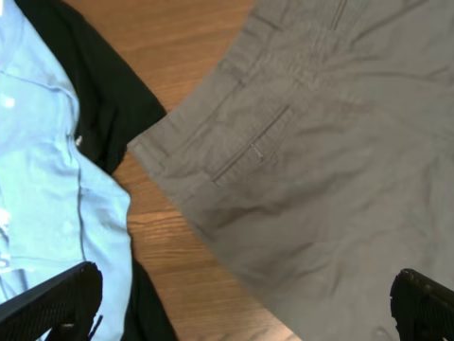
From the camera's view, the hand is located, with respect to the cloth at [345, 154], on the left.
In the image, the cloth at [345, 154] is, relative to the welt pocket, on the right.
